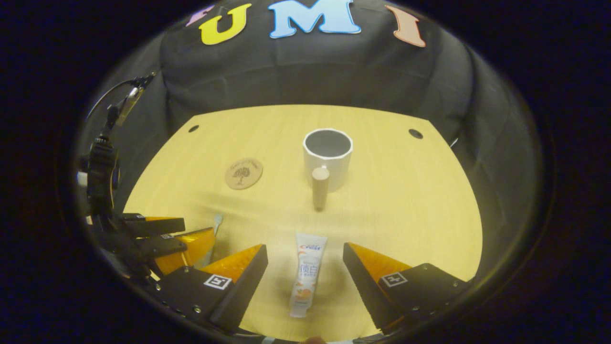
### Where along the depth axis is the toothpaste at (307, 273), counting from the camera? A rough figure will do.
About 7 inches.

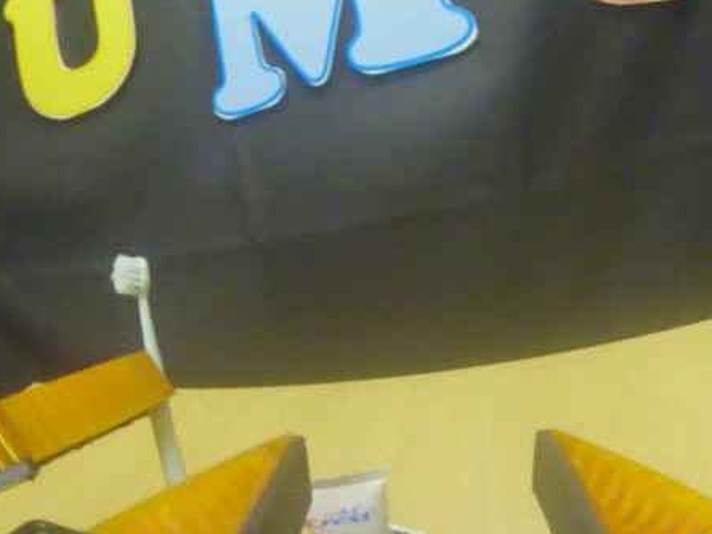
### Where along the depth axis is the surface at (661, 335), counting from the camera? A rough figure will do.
About 18 inches.

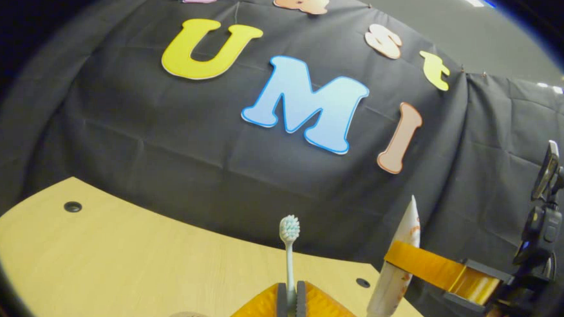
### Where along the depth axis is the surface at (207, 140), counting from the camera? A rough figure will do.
About 26 inches.

